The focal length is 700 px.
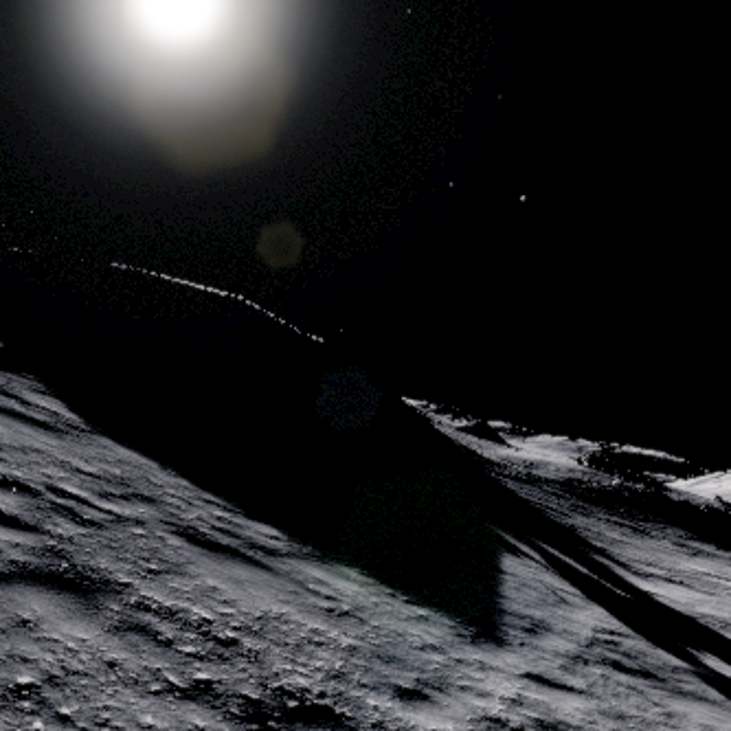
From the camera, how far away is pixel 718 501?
55664 millimetres

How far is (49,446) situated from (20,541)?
339 cm

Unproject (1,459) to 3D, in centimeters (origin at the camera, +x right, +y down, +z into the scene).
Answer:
(-426, 109, 794)

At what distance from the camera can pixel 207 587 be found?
270 inches

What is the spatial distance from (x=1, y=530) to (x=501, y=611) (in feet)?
22.8

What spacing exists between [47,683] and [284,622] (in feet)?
9.13

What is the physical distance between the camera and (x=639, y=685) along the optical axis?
9209mm

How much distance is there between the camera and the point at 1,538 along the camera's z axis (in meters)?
5.99

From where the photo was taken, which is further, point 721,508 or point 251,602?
point 721,508

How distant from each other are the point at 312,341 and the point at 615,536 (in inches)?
681

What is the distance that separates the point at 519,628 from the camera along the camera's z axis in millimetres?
9896

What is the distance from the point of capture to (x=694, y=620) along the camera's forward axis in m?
15.4

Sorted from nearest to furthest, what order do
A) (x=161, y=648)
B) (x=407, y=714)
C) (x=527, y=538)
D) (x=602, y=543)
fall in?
(x=161, y=648) < (x=407, y=714) < (x=527, y=538) < (x=602, y=543)

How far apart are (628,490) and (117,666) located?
45966 mm

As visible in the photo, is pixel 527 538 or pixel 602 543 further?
pixel 602 543

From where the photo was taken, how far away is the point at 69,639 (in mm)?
4909

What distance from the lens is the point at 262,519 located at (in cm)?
1011

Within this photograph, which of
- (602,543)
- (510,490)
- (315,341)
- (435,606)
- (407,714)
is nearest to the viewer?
(407,714)

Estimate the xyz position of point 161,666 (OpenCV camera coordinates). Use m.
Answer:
(-1.48, 2.14, 5.10)

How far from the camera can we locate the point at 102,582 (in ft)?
19.7

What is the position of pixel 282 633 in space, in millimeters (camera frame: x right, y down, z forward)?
(-793, 2412, 6545)

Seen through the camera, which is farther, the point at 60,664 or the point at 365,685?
the point at 365,685

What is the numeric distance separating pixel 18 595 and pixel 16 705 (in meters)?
1.35
